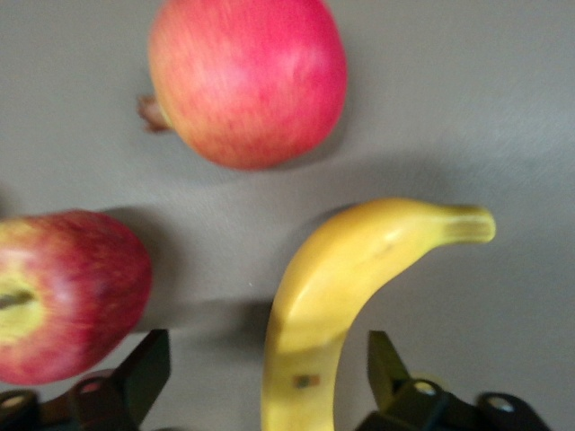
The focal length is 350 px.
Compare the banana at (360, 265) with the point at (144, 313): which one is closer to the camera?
banana at (360, 265)
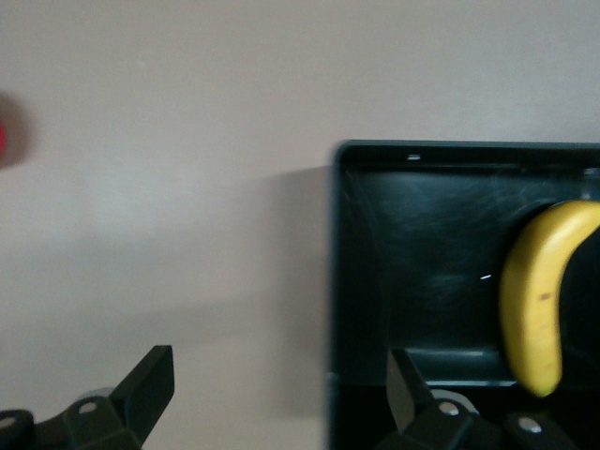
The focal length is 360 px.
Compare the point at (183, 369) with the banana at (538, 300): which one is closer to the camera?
banana at (538, 300)
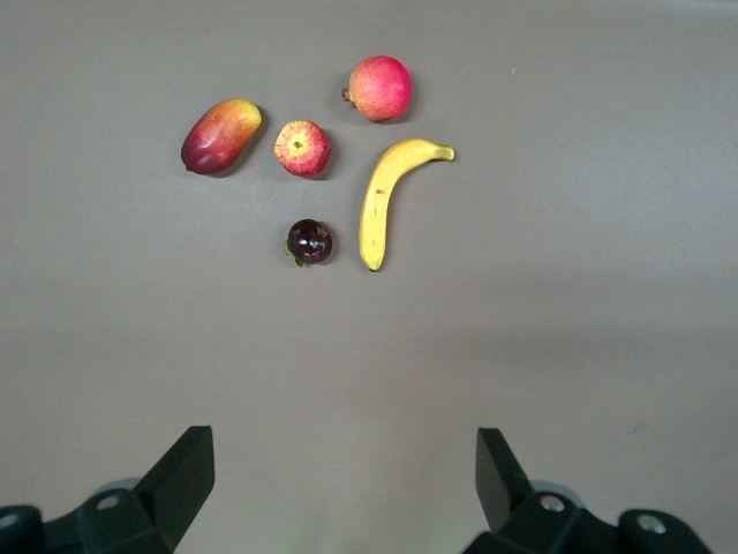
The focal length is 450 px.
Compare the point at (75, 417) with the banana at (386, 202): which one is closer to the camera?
banana at (386, 202)
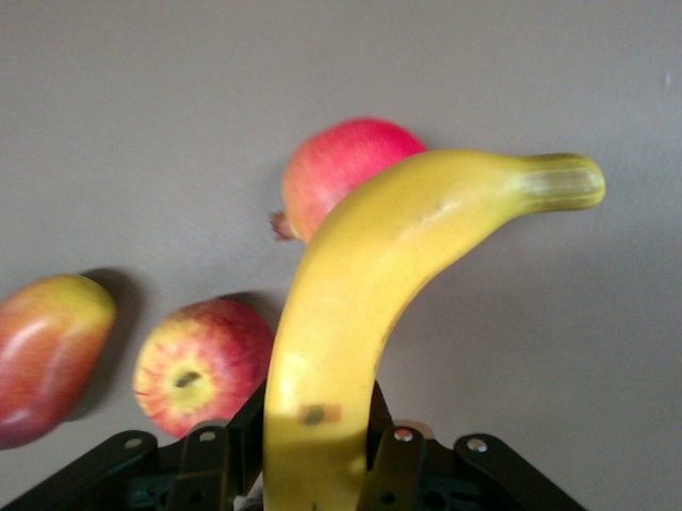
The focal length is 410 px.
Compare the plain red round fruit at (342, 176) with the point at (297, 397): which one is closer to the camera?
point at (297, 397)
